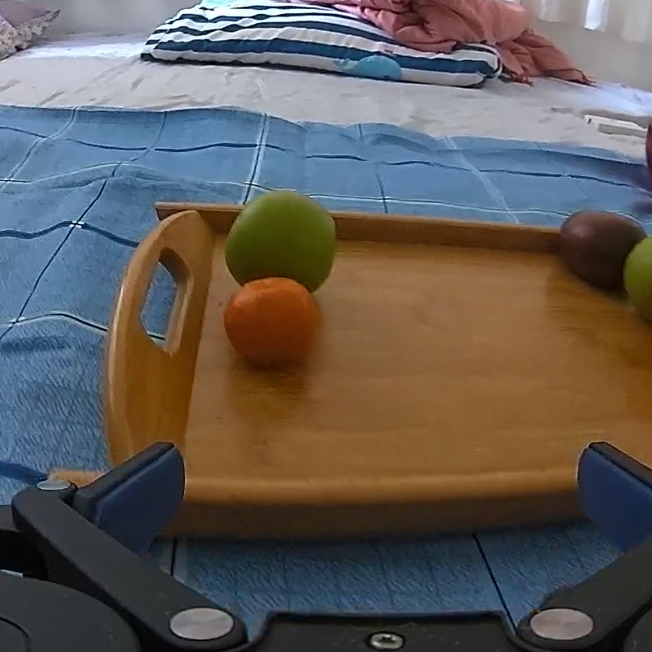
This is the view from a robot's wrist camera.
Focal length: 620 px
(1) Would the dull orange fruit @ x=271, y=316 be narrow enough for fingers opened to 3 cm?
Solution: no
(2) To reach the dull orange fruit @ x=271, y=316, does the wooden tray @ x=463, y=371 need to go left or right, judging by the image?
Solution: left
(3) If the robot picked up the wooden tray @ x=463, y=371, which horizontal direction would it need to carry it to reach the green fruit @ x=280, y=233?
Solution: left
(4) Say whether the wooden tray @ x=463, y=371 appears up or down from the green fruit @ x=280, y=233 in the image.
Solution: down
